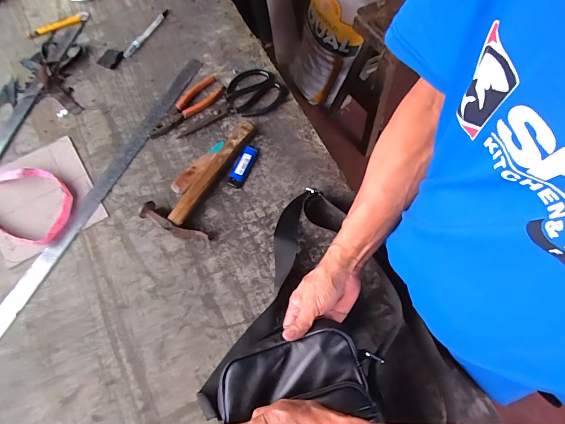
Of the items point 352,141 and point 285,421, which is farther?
point 352,141

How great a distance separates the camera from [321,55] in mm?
1447

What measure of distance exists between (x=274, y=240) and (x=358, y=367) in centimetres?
21.6

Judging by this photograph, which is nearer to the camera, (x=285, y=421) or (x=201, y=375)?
(x=285, y=421)

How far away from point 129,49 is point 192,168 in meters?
0.321

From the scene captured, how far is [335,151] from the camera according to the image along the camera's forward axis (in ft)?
5.208

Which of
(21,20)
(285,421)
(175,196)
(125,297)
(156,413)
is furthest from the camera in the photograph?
(21,20)

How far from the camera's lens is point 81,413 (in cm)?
46.1

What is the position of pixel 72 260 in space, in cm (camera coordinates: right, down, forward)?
(-33.3, 7.6, 54.7)

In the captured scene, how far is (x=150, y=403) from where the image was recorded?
0.467 metres

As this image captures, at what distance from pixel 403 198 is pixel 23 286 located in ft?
1.871

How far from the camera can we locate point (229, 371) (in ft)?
1.427

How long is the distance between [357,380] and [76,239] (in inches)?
18.90

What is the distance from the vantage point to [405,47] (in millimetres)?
335

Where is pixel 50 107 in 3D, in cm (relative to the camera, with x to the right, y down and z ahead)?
(-44.5, -20.1, 66.0)

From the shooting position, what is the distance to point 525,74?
0.662 feet

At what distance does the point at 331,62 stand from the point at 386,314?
1.205 metres

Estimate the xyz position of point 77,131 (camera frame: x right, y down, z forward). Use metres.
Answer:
(-0.383, -0.149, 0.641)

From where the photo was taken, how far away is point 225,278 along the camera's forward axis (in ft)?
1.754

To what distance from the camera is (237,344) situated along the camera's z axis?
1.564 feet

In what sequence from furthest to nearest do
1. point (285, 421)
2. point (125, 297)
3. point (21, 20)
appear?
point (21, 20) → point (125, 297) → point (285, 421)

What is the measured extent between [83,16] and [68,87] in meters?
0.199

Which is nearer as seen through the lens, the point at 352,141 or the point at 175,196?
the point at 175,196
